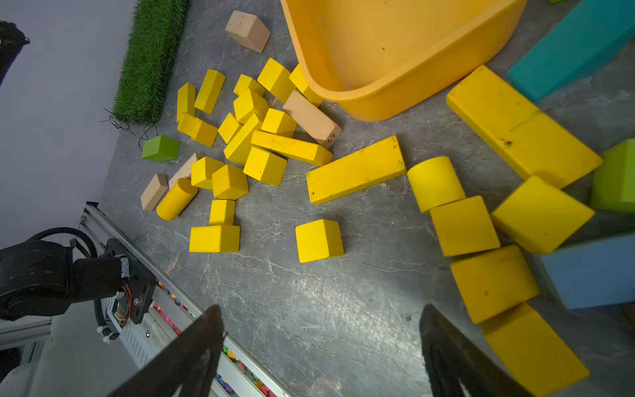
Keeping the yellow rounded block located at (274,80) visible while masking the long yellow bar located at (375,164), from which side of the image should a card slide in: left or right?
Right.
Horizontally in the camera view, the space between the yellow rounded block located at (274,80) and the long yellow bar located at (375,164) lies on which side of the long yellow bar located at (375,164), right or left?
Left.
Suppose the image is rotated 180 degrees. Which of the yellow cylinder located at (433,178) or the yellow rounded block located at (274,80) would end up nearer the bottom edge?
The yellow rounded block.
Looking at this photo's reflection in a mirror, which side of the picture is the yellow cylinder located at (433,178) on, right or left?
Left.
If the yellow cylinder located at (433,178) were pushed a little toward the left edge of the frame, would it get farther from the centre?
No.
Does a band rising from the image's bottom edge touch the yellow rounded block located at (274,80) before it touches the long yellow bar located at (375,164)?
No.
